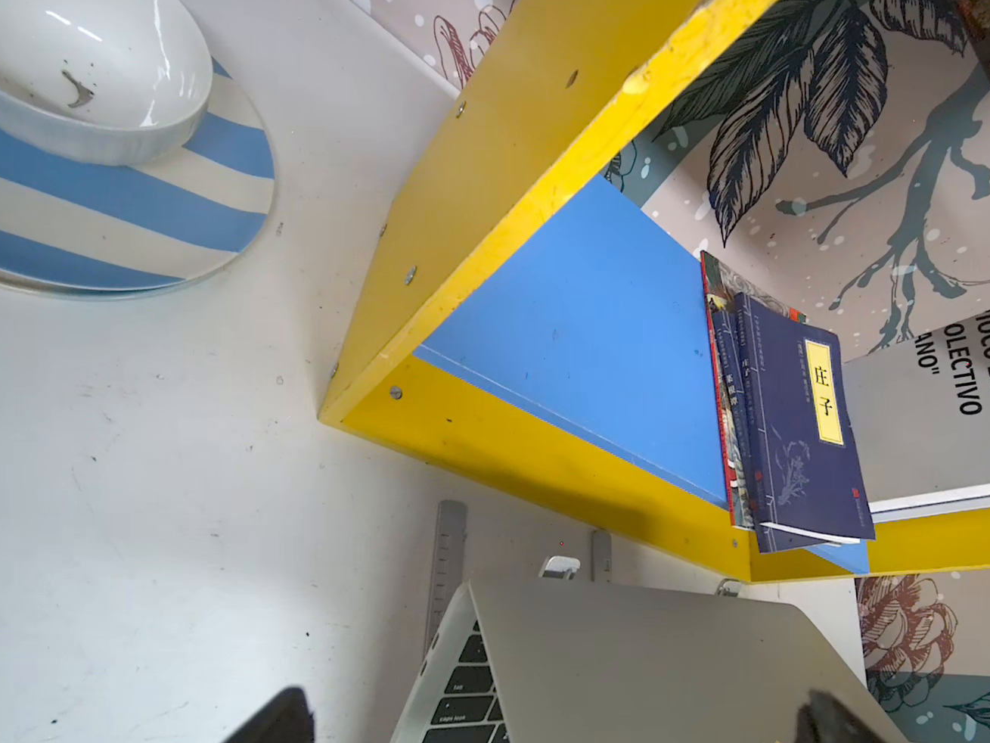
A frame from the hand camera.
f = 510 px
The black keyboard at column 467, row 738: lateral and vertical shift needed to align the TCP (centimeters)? 5.1 to the left and 17.9 down
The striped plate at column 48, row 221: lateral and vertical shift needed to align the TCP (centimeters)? 28.3 to the left and 5.5 up
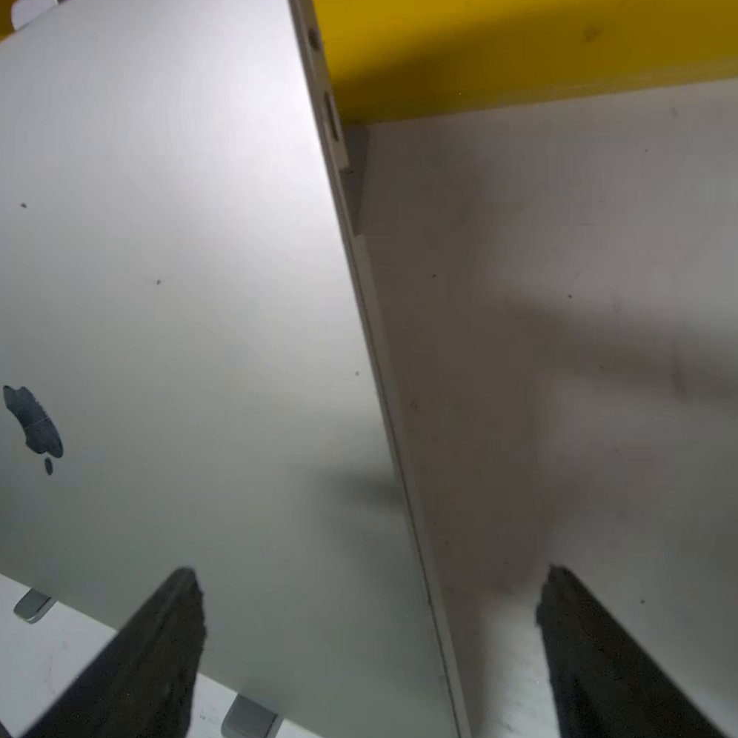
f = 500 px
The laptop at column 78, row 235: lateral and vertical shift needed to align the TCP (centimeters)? 7.4 to the left and 4.7 up
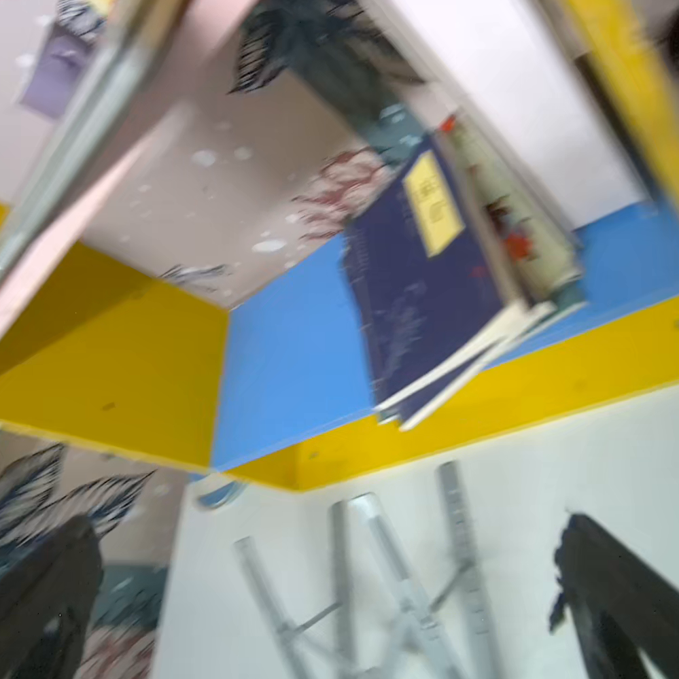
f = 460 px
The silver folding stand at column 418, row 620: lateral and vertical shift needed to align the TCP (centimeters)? 6.5 to the right and 27.1 down
